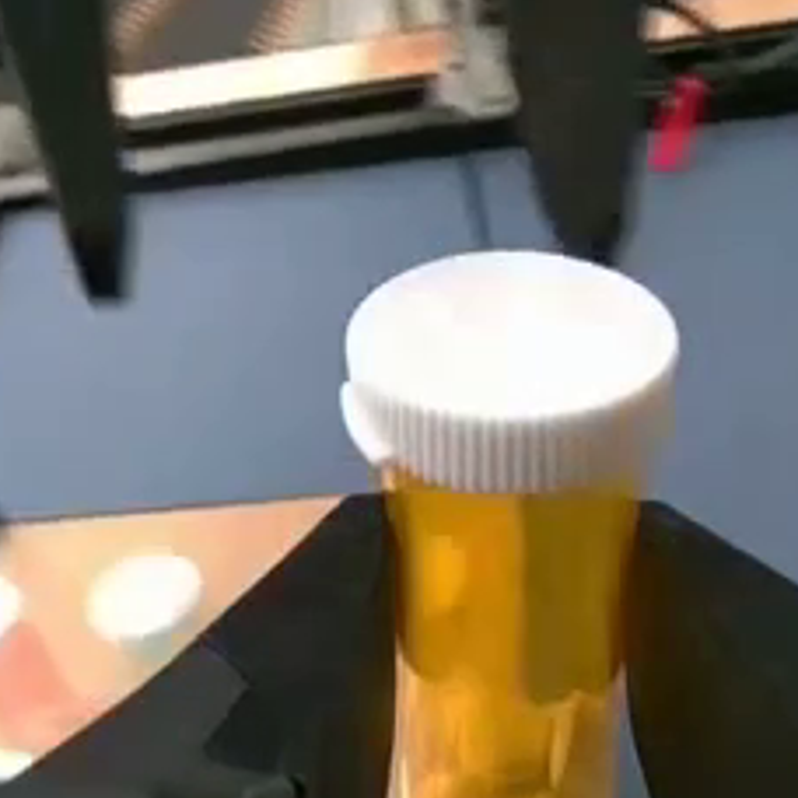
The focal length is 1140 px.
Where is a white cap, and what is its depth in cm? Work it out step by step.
Location: (509, 386)
Opposite edges: (348, 372), (670, 372)
Apparent size = 670 − 348 = 322 px
Physical size ≈ 2.5 cm
Depth = focal length × physical size / apparent size = 1140 × 2.5 / 322 = 8.9 cm
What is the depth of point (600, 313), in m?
0.092
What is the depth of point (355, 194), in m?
0.643
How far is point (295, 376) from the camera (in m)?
0.522
